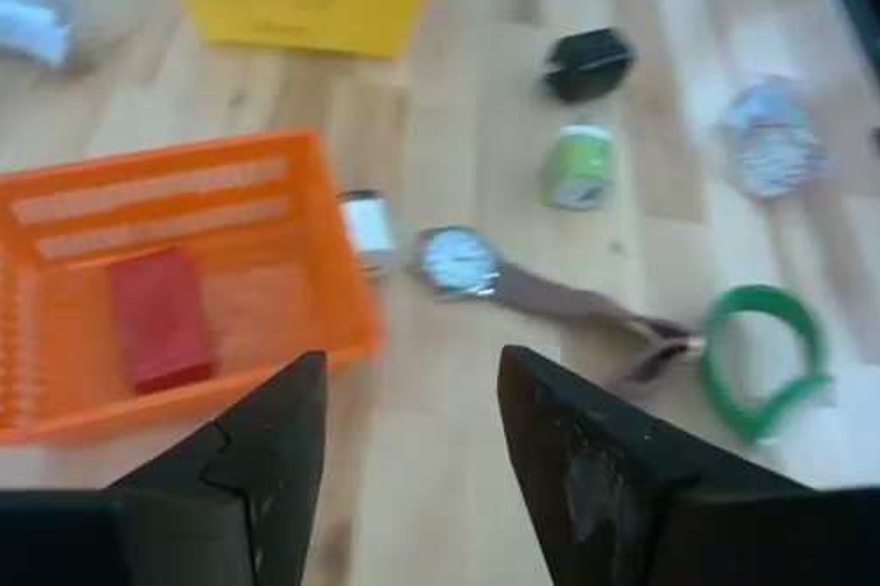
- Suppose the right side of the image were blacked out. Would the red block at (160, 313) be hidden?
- No
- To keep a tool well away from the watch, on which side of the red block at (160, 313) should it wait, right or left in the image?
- Left
